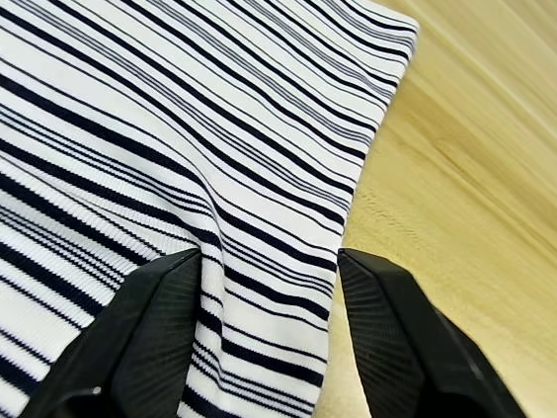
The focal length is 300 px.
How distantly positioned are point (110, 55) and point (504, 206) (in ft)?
0.67

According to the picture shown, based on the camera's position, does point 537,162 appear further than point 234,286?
Yes

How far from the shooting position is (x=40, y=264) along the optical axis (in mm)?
84

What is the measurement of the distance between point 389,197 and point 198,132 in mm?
86

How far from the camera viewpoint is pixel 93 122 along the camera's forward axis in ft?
0.35

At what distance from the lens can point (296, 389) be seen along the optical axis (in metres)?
0.09

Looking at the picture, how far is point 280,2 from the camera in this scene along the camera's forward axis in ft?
0.56

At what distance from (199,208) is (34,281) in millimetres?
51

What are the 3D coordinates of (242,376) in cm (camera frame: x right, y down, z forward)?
(-1.1, 5.1, 8.6)

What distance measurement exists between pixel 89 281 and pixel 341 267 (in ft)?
0.25

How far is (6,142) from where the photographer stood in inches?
3.76

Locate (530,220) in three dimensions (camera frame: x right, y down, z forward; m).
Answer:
(0.144, 0.007, 0.172)

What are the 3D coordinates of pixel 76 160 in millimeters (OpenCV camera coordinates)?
(-66, -16, 99)

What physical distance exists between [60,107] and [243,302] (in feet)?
0.30

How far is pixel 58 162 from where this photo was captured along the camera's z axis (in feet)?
0.32

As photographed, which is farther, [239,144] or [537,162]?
[537,162]

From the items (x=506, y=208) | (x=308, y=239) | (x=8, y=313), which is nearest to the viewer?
(x=8, y=313)

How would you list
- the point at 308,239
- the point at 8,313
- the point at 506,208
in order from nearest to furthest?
the point at 8,313 → the point at 308,239 → the point at 506,208

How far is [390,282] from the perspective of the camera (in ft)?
0.22

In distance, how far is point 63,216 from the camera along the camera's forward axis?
91 mm

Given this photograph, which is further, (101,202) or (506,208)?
(506,208)

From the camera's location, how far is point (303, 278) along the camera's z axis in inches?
4.27

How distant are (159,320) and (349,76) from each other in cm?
15.2
